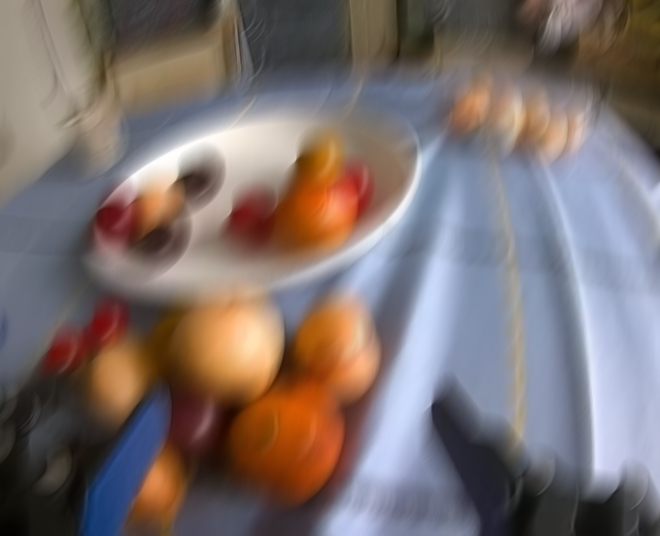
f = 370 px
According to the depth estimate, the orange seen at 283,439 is twelve centimetres from the camera.
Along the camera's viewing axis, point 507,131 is thirty-two centimetres out.
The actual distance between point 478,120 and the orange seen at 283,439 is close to thirty-five centimetres.
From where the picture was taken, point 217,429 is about fourteen centimetres away.
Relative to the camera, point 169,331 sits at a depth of seventeen centimetres.
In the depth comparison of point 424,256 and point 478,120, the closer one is point 424,256.
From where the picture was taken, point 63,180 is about forty-two centimetres away.
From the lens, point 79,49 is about one hundred twelve centimetres away.
